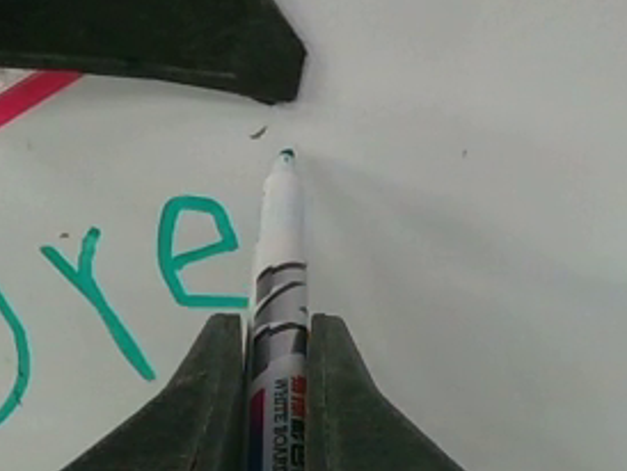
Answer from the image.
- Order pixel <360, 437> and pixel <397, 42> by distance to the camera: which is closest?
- Pixel <360, 437>.
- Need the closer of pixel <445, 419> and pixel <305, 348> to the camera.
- Pixel <305, 348>.
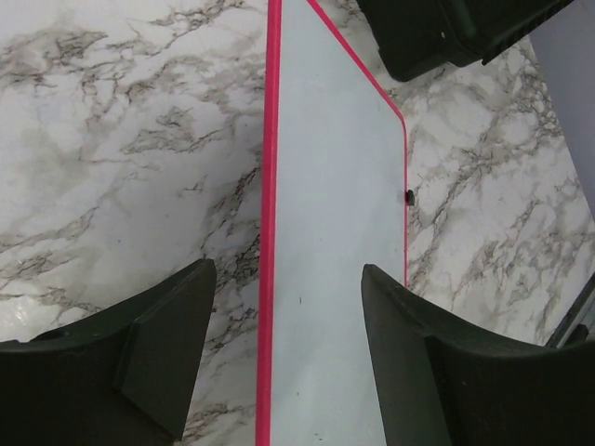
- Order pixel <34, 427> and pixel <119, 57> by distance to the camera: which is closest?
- Pixel <34, 427>.
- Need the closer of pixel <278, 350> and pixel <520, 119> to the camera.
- Pixel <278, 350>.
